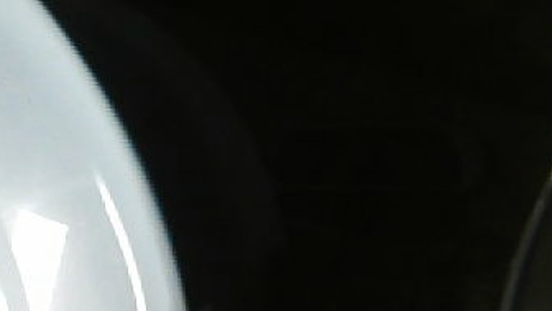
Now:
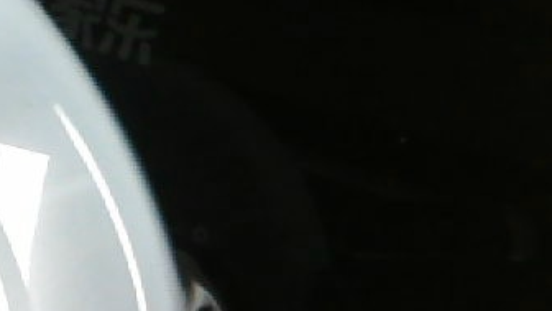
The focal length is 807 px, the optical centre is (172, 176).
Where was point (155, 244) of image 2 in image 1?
moved
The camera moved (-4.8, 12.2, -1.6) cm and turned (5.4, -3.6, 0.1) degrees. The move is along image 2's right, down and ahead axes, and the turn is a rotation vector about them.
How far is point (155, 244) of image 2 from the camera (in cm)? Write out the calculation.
Same point in image 1: it moved, so can't triangulate
Depth ≈ 13.3 cm
